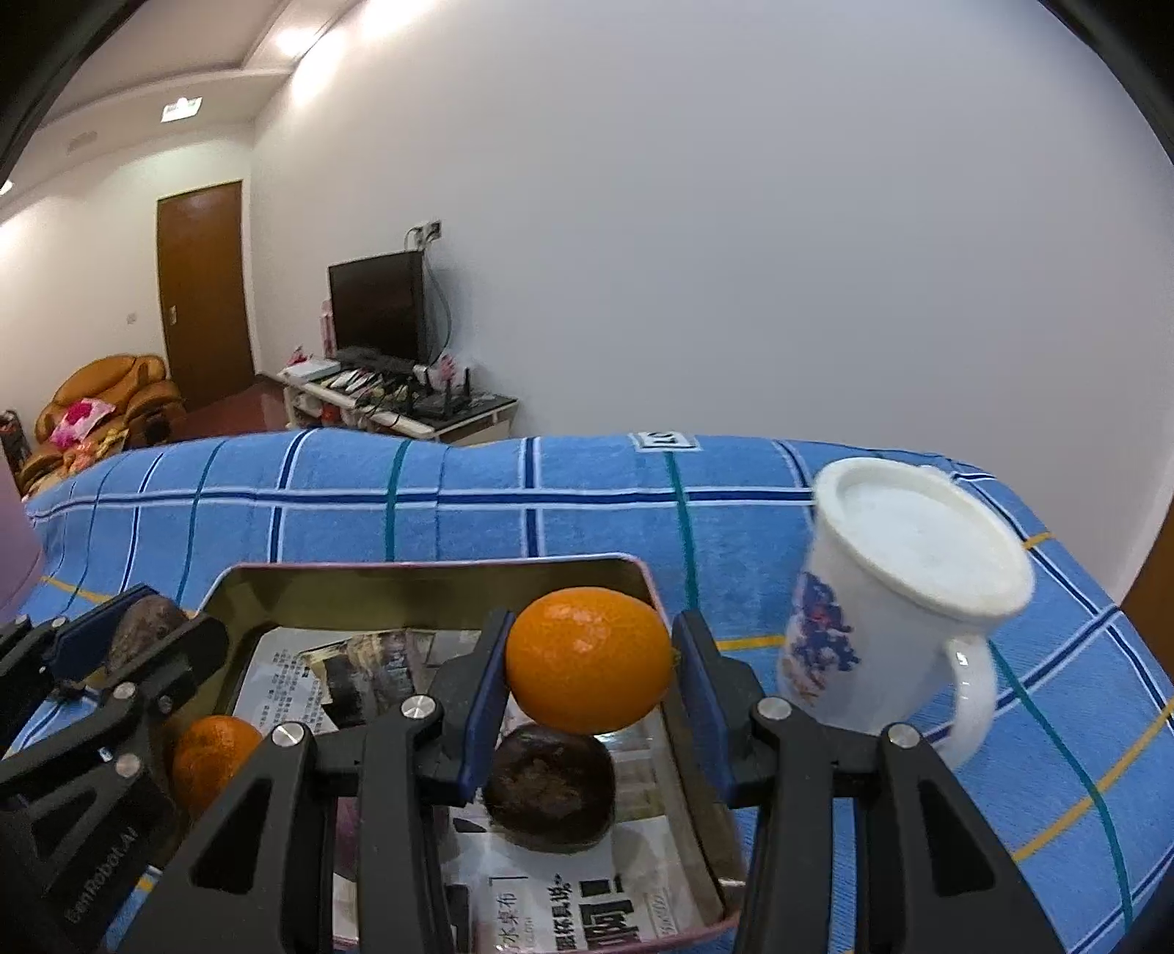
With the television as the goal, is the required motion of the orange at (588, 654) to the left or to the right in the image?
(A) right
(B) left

(B)

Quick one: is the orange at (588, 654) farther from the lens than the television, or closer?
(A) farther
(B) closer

(B)

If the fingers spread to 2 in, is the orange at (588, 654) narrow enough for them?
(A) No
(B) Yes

(B)

